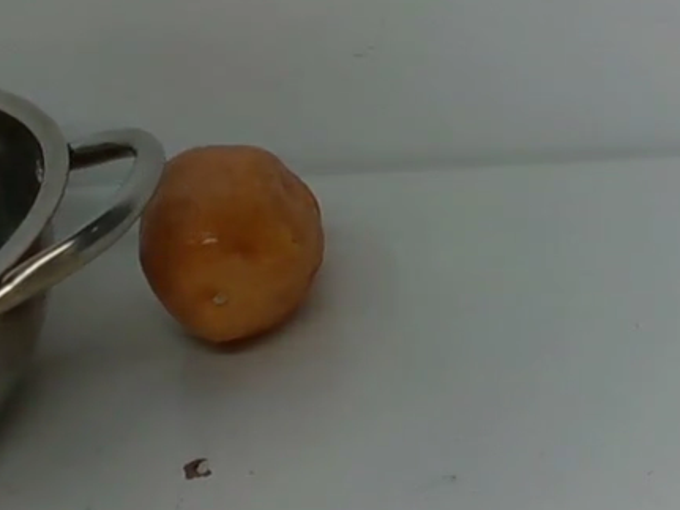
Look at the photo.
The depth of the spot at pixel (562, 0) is 57.1 cm.
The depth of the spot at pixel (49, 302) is 54.6 cm.
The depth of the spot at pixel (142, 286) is 54.4 cm.
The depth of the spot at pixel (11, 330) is 43.7 cm.
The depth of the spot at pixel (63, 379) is 49.8 cm.
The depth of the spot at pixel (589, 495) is 39.8 cm.
